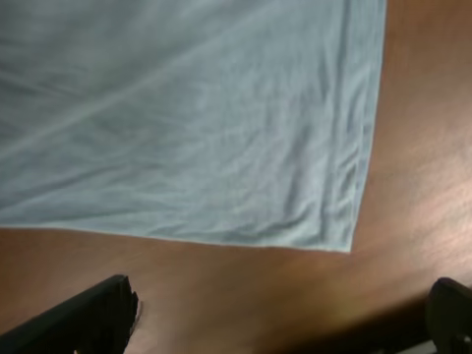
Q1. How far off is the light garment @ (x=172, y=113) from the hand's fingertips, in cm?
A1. roughly 17.1 centimeters

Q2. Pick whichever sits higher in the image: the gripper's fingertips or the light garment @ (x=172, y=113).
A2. the light garment @ (x=172, y=113)

